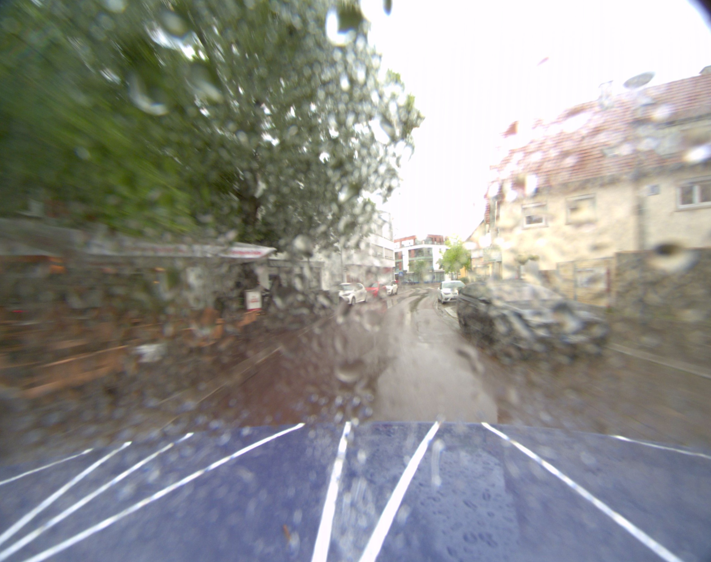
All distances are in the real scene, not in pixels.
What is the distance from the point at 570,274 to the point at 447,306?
19.9 feet

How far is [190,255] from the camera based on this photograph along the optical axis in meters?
5.88

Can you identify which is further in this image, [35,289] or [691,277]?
[35,289]

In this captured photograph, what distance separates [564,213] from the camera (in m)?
13.7

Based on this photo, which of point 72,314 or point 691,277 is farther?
point 72,314

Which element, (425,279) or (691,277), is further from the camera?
(425,279)

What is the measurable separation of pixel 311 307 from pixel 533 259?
38.4 ft

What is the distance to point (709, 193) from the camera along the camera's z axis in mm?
12976

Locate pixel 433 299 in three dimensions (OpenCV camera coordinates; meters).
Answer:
(5.96, 1.45, 20.45)

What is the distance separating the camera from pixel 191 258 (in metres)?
5.93

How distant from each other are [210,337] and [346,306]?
12.5 meters

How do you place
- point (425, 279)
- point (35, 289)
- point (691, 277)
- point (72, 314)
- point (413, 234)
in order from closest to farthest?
point (691, 277) → point (72, 314) → point (35, 289) → point (425, 279) → point (413, 234)

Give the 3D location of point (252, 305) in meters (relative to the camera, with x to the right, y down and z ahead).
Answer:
(-3.47, 0.82, 8.79)

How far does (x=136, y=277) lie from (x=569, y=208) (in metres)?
20.5

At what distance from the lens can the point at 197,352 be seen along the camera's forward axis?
15.1 ft

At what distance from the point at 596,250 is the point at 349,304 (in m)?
12.6

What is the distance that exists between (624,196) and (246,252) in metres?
16.5

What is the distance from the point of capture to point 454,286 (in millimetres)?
16691

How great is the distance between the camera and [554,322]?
478cm

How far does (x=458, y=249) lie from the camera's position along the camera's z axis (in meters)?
27.3

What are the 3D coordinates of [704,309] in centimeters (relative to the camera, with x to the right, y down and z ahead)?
(1020, 84, 799)

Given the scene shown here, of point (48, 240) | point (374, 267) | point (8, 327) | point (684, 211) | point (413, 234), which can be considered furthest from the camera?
point (413, 234)

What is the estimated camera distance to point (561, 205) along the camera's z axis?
1371 cm
